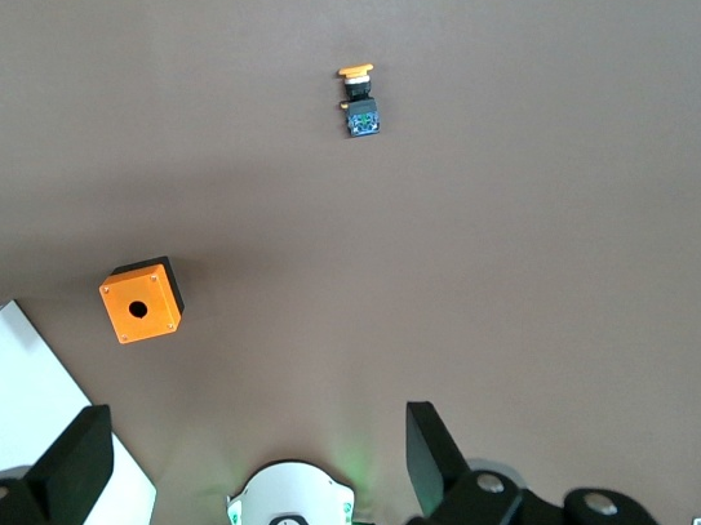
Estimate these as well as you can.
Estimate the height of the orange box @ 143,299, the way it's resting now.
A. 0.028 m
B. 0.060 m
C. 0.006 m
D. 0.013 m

B

